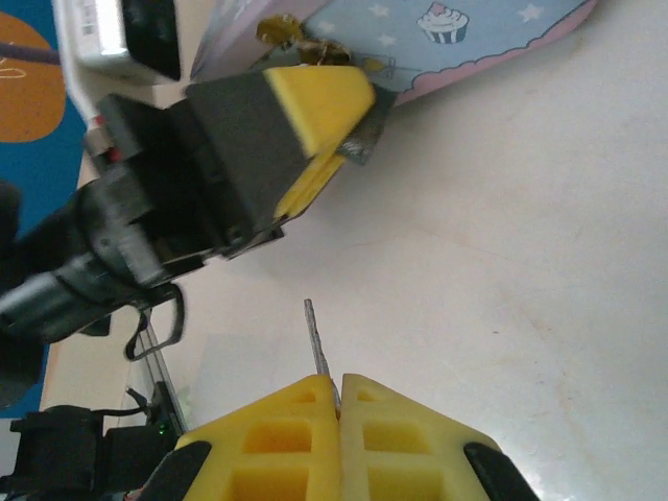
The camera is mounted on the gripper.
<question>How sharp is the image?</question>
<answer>The image is somewhat soft and grainy, with no crisp fine detail.</answer>
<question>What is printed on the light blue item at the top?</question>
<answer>A cupcake and white stars.</answer>
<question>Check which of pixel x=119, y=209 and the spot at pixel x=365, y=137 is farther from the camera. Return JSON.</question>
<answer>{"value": "spot at pixel x=365, y=137"}</answer>
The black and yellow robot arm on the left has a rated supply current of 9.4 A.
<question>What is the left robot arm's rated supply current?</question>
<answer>The left robot arm's rated supply current is 9.4 A.</answer>
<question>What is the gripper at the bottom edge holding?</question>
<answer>It appears to be holding a thin grey rod-like object between its yellow fingers.</answer>
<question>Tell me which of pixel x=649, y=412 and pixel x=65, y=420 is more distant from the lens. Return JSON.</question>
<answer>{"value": "pixel x=65, y=420"}</answer>
